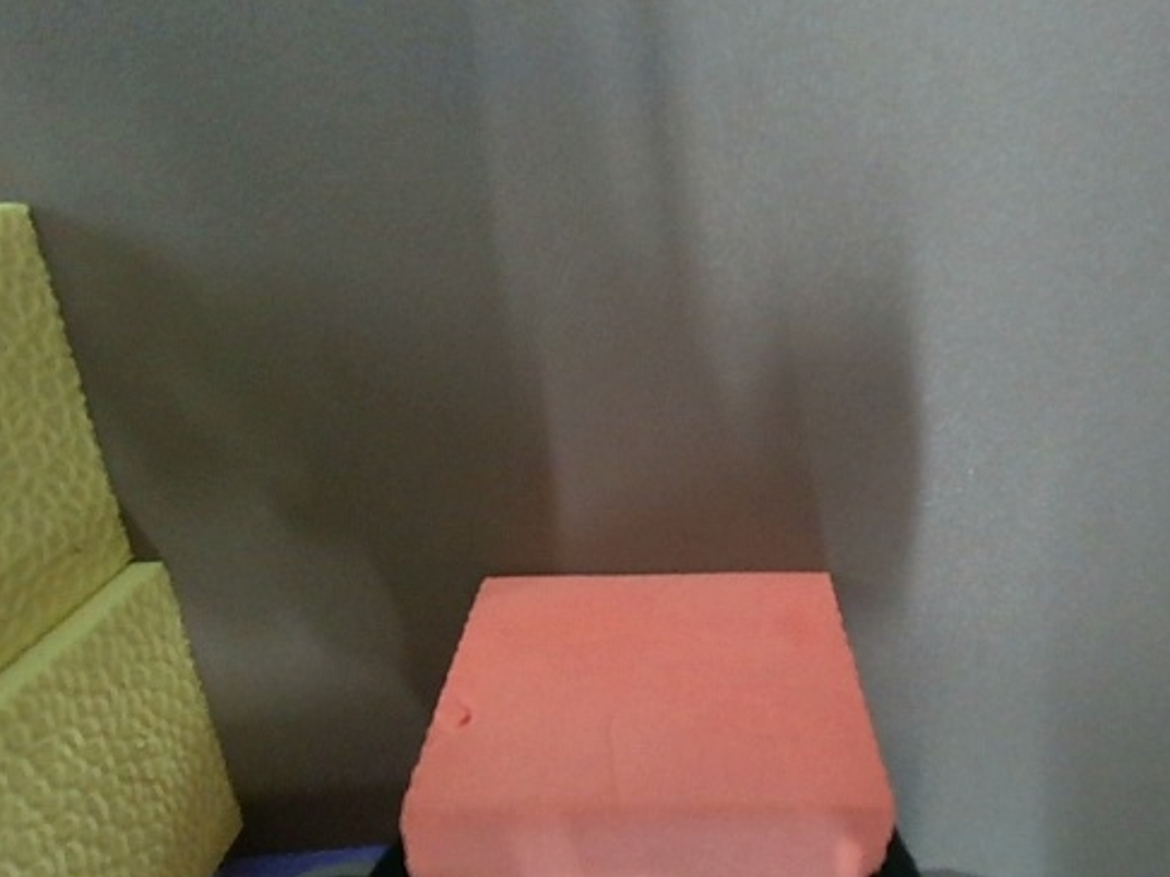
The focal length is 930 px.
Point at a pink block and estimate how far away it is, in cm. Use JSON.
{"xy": [652, 813], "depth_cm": 11.3}
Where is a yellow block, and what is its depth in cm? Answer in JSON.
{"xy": [32, 537], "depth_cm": 13.9}
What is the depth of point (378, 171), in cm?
13.9
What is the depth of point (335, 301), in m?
0.15
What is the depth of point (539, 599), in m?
0.16
